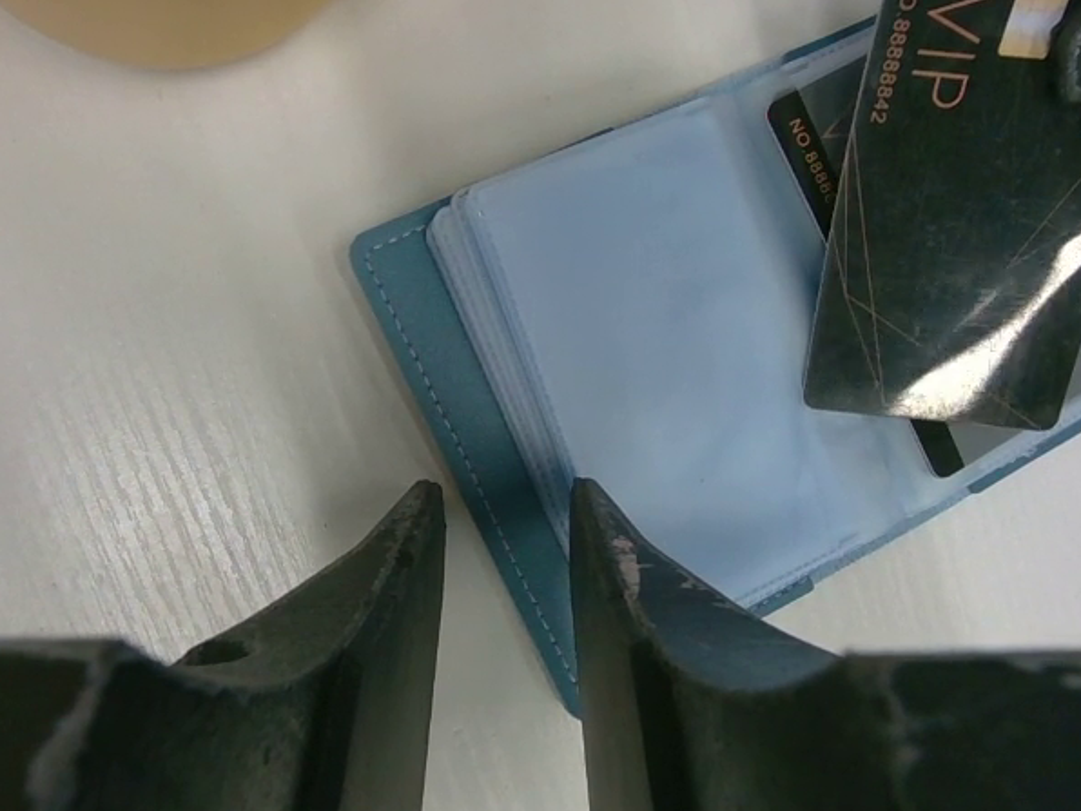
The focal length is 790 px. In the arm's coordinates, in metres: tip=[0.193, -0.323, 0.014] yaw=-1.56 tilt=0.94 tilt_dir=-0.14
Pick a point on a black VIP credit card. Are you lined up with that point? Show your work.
Black VIP credit card: at (991, 171)
Where the gripper would land if it went straight down: (502, 498)
Error right in the picture: about 0.089 m
Error up in the picture: about 0.060 m
Picture right, in the arm's axes = (cos(yaw), sin(yaw)) = (cos(-1.56), sin(-1.56)) = (0.011, -1.000)
Picture up, in the arm's axes = (-sin(yaw), cos(yaw)) = (1.000, 0.011)
Move = error right * picture right + error up * picture up = 0.089 * (0.011, -1.000) + 0.060 * (1.000, 0.011) = (0.061, -0.088) m
New position = tip + move = (0.193, -0.323) + (0.061, -0.088) = (0.254, -0.411) m
Distance to move = sqrt(0.061^2 + (-0.088)^2) = 0.107 m
Lined up (within 0.02 m)? 0.107 >= 0.02, so no
